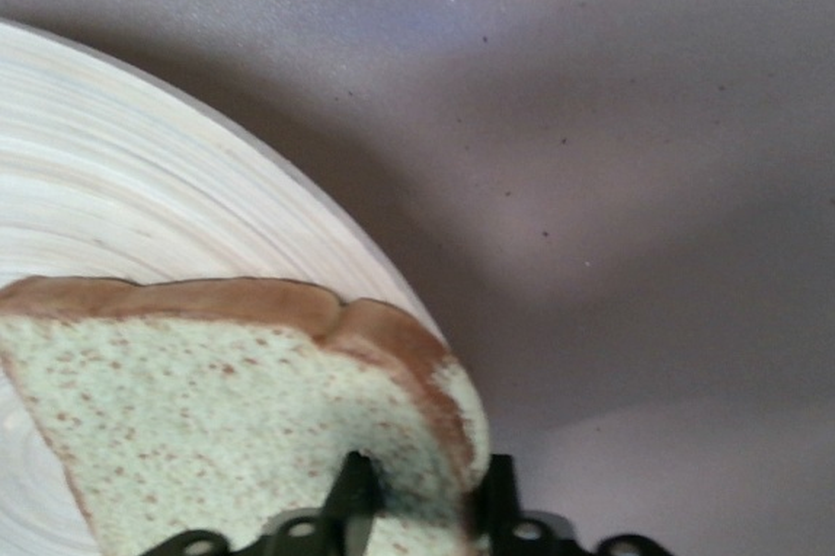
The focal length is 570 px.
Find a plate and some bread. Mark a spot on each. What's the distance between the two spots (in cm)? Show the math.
Plate: pixel (130, 176), depth ≈ 14.0 cm
Bread: pixel (246, 396), depth ≈ 14.7 cm
Offset in the image plane ≈ 6.2 cm
Depth offset = 14.7 - 14.0 = 0.7 cm
Total distance = √(offset in the image plane² + depth offset²) = √(6.2² + 0.7²) = 6.2 cm
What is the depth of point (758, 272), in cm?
17.6
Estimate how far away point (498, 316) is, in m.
0.183
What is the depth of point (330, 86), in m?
0.157
